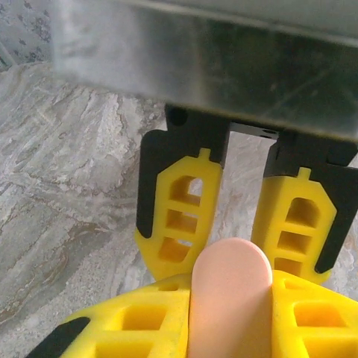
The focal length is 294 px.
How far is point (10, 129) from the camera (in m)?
0.446
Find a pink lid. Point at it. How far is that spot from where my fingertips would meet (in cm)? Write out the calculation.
Where the fingertips would meet: pixel (227, 289), depth ≈ 9.3 cm
Pink lid: pixel (231, 287), depth ≈ 7.4 cm
Ahead = object depth - fingertip depth = 7.4 - 9.3 = -1.9 cm
Right of the fingertips ≈ 0.1 cm
Down from the fingertips ≈ -0.8 cm
Distance = sqrt(ahead^2 + right^2 + down^2) = sqrt((-1.9)^2 + 0.1^2 + (-0.8)^2) = 2.1 cm
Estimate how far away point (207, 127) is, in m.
0.090
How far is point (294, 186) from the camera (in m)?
0.092
